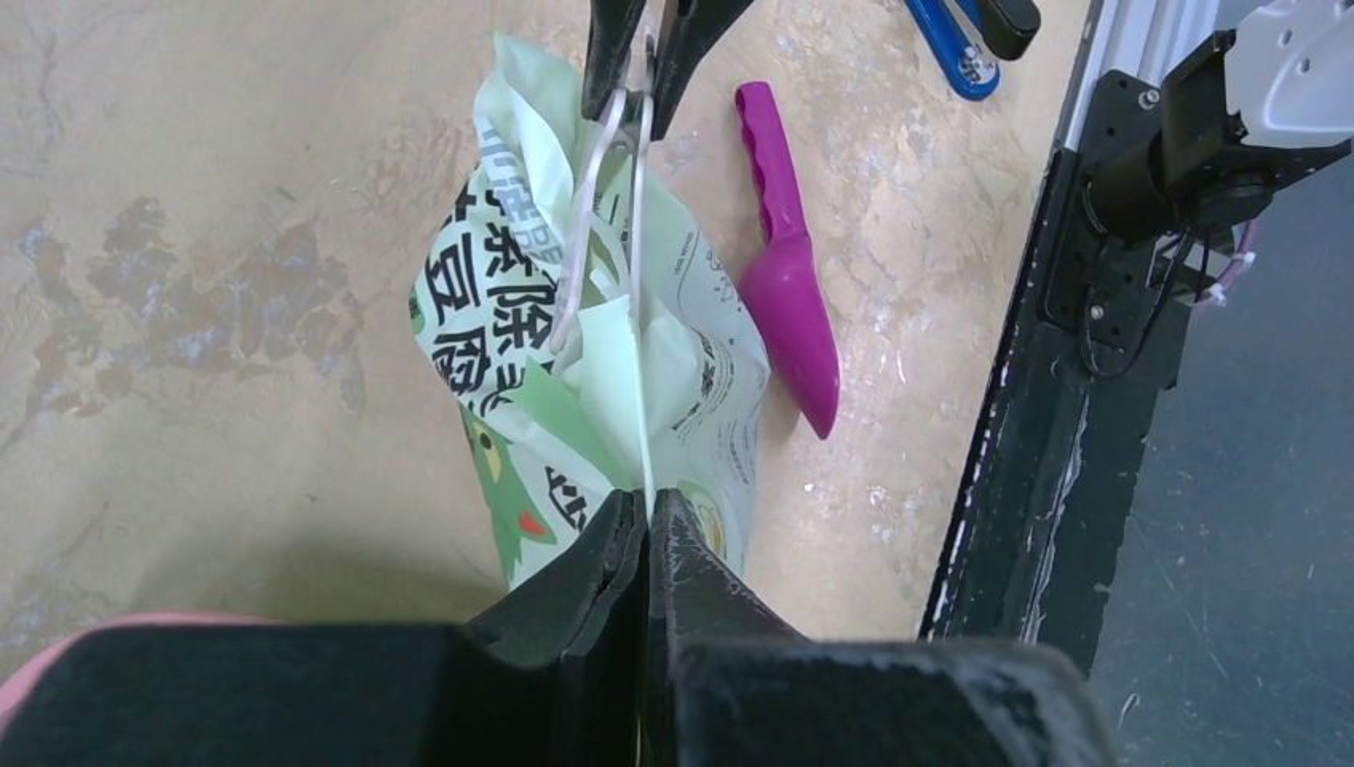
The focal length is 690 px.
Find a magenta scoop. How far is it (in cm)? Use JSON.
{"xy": [778, 286], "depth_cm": 38.6}
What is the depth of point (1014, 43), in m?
0.433
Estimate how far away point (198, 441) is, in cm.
37.4
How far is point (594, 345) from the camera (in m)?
0.164
